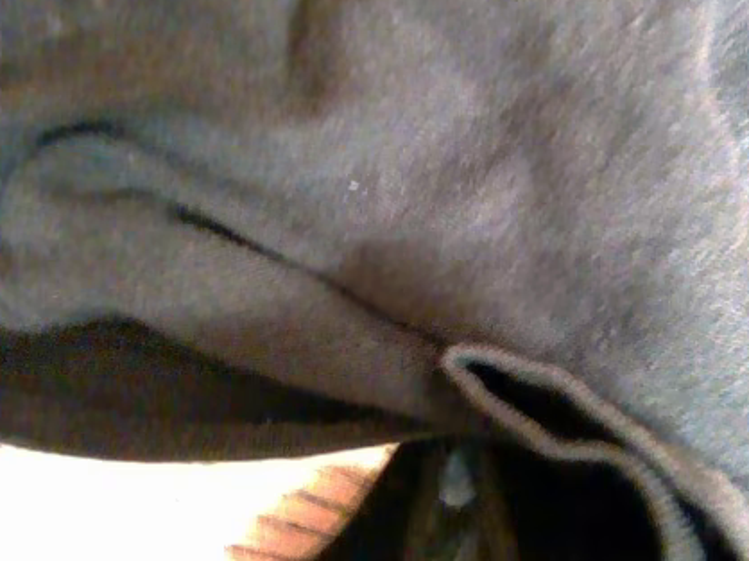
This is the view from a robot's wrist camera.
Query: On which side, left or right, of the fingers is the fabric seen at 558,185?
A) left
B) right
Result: B
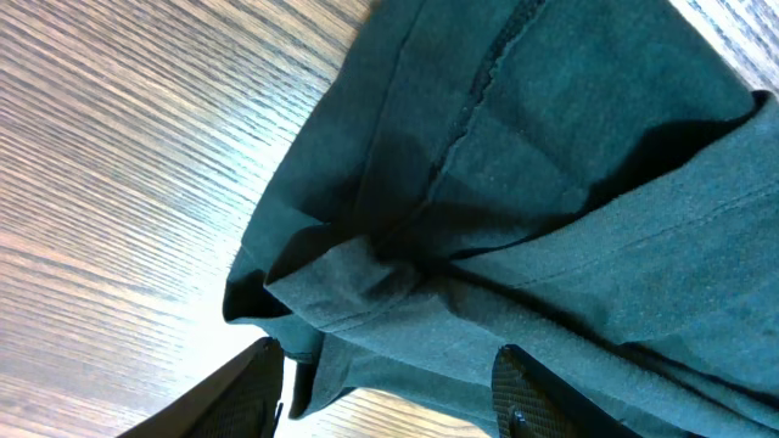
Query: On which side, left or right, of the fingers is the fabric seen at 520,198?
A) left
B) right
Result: B
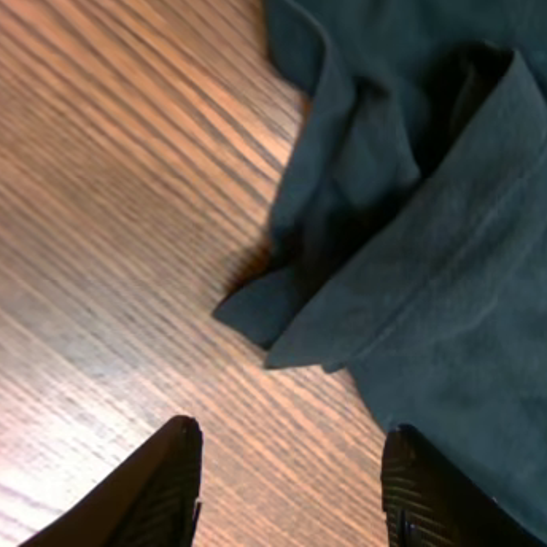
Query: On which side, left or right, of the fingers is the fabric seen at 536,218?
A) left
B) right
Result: B
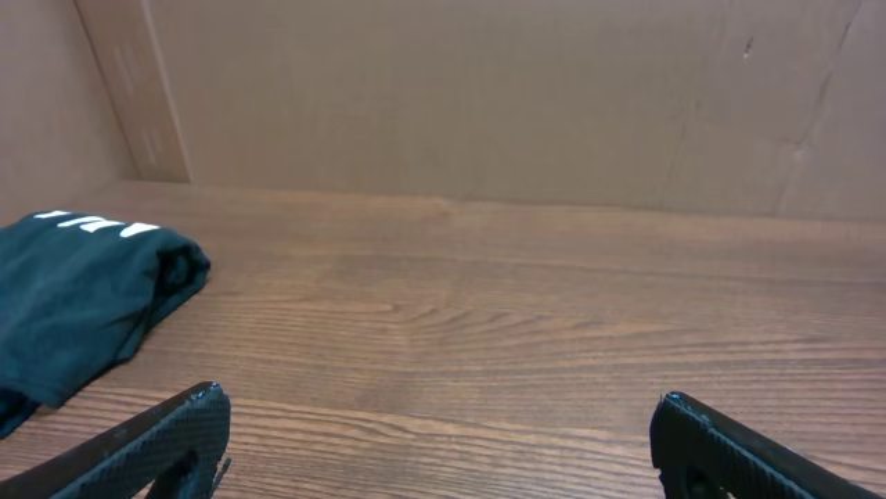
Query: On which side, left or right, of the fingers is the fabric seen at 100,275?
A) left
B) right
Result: A
